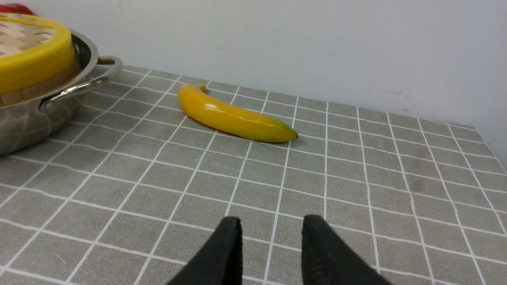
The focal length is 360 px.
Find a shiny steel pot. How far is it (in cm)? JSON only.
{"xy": [34, 118], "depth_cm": 36.7}
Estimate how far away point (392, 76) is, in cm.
56.8
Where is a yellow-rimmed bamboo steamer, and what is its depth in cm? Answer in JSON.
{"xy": [50, 58], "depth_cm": 37.3}
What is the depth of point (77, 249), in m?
0.305
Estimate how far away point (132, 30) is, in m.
0.591
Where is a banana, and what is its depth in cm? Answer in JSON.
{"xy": [233, 120], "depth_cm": 46.4}
